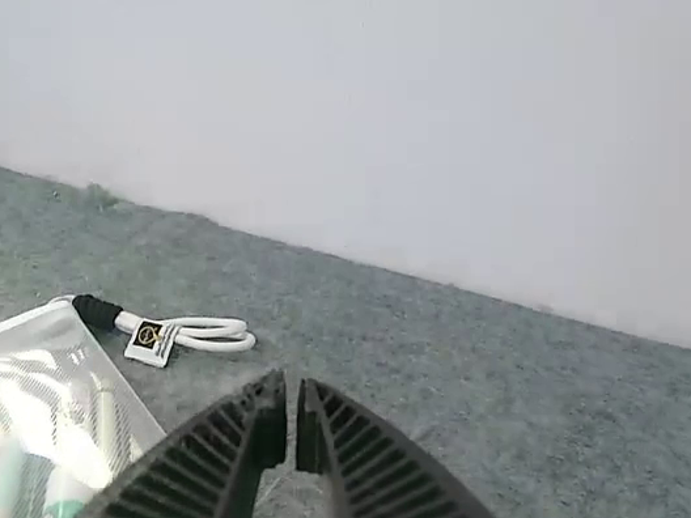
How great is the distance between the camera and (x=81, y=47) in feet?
1.75

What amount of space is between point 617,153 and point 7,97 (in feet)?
1.87

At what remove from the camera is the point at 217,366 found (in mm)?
352

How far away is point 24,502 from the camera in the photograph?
26.4cm

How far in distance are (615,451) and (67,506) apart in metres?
0.28

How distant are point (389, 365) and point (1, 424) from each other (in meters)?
0.21

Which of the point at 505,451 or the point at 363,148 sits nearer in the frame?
the point at 505,451

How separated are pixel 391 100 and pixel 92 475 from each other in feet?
1.08

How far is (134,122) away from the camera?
55.5 cm

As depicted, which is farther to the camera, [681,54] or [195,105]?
[195,105]

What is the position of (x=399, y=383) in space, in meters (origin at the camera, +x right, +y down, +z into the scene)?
(0.032, 0.075, 0.351)

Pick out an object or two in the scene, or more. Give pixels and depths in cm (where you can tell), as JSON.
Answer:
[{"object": "cord", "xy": [199, 334]}, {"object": "stationery", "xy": [55, 505], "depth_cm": 26.4}, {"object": "pouch", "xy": [24, 373], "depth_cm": 33.1}]

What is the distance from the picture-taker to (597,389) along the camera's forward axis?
0.36 metres

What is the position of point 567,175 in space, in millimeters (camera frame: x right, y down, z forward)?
(162, -61, 437)

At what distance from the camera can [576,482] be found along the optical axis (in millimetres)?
301

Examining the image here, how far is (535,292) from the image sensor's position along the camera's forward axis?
0.48 meters

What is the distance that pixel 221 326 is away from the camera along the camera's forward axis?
1.266 ft
